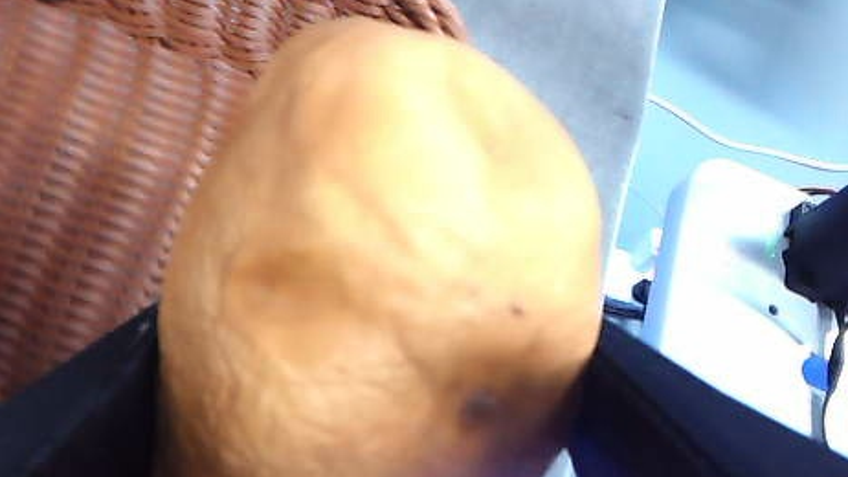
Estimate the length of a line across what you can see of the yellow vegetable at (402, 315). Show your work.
Real size ≈ 6.1 cm
Endpoints: (164, 301), (597, 327)
Apparent size = √((597 - 164)² + (327 - 301)²) = 434 px
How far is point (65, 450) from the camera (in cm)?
10.2
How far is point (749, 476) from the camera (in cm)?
9.7
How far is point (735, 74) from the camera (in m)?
1.44
